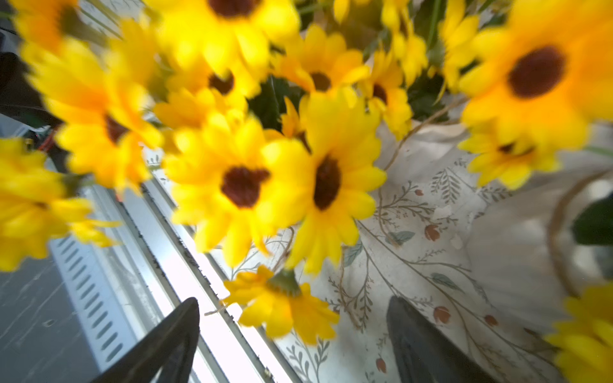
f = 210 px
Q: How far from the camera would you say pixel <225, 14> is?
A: Roughly 0.063 m.
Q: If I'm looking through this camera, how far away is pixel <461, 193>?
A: Roughly 0.183 m.
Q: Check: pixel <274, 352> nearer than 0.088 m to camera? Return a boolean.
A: False
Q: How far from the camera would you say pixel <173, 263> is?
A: Roughly 0.208 m.
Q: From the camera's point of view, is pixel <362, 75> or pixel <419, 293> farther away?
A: Pixel <419, 293>.
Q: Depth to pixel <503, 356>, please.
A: Roughly 0.149 m.
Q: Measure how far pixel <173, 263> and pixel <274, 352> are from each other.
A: Roughly 0.121 m.
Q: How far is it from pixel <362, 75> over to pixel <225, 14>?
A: Roughly 0.050 m.
